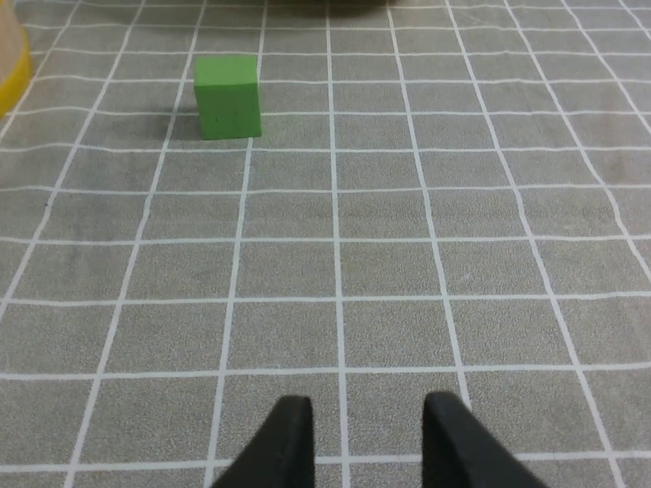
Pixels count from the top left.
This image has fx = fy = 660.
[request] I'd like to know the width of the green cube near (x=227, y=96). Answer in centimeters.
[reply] About 3.6 centimeters, judging by the image.
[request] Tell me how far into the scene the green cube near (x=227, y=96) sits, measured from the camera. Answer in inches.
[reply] I'd estimate 14.7 inches.
